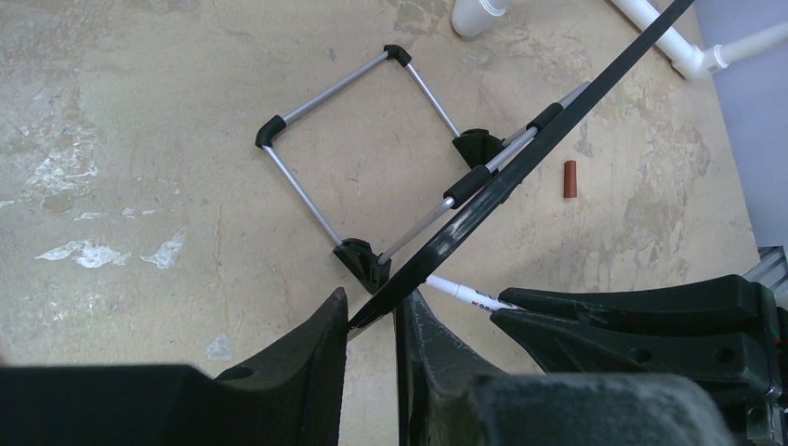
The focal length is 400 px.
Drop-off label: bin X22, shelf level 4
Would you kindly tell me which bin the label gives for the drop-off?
The label gives bin X22.

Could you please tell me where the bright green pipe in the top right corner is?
There is a pipe in the top right corner, but it is white rather than bright green.

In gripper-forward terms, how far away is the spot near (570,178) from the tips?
~241 millimeters

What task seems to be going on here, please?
Gripping or moving a white marker-like stick

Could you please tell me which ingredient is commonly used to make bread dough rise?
Yeast

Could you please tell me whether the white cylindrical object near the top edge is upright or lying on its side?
It appears to be standing upright on the floor.

